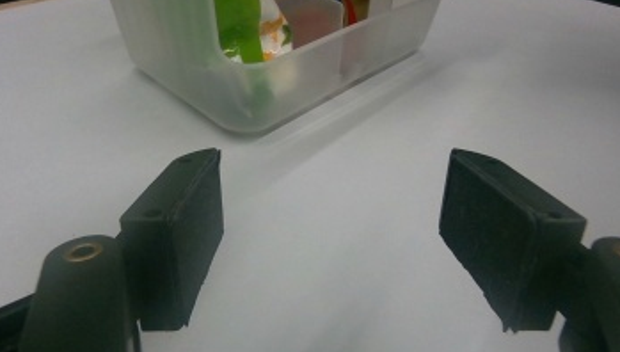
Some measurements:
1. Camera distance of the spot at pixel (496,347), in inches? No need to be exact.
Somewhere near 6 in.
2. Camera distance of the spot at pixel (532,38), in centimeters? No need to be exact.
It's about 41 cm away.
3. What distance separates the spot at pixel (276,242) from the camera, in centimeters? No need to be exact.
18 cm from the camera.
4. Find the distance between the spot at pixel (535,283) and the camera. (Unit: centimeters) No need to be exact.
It's 7 cm away.
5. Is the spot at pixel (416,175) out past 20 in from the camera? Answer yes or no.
no
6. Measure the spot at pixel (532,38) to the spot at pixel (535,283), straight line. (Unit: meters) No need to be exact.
It comes to 0.42 m.
